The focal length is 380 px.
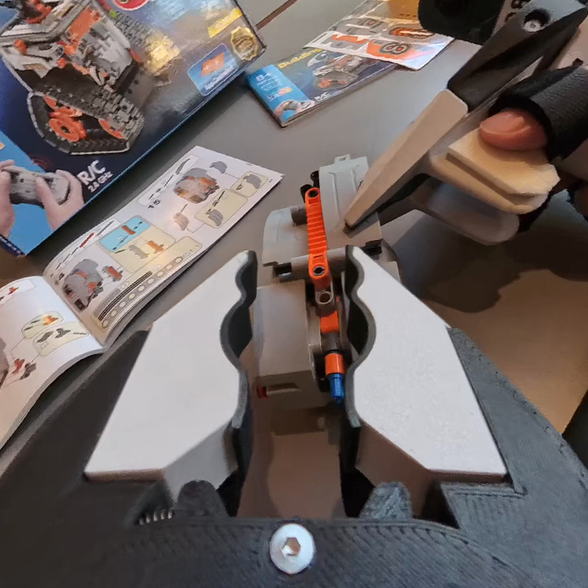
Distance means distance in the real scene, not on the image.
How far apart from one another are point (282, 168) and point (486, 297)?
19.4cm

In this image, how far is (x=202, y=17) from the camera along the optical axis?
1.185ft

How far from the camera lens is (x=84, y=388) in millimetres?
80

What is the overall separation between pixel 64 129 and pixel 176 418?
0.337m

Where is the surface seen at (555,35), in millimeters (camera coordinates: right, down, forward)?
(101, -100, 140)

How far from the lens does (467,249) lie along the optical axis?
0.700ft

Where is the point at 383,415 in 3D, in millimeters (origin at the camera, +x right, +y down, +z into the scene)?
(17, 23, 72)

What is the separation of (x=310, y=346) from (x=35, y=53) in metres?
0.334

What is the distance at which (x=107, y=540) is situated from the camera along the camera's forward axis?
0.172 ft

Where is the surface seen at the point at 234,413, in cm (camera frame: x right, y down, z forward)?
(-1.1, 2.3, 7.4)

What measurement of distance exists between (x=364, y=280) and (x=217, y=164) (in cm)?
27.4

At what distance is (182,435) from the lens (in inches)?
2.76

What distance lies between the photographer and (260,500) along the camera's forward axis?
17.4 cm

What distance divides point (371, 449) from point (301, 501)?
0.386ft

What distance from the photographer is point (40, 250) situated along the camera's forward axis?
35.8 cm

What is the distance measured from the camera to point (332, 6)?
0.474m

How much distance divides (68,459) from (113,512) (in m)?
0.014

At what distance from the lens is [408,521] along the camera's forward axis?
54mm
